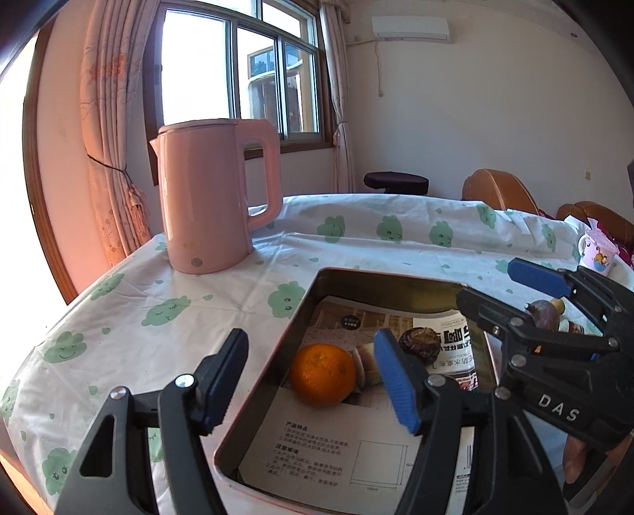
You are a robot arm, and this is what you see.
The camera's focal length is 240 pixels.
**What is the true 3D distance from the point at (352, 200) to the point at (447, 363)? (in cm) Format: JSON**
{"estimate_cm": 31.3}

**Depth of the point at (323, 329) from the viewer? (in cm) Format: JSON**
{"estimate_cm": 22.1}

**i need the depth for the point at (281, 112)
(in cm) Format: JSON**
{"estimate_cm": 152.3}

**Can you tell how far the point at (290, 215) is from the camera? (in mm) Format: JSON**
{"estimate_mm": 407}

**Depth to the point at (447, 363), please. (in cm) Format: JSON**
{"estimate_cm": 17.0}

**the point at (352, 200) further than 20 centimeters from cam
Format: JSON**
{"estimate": true}

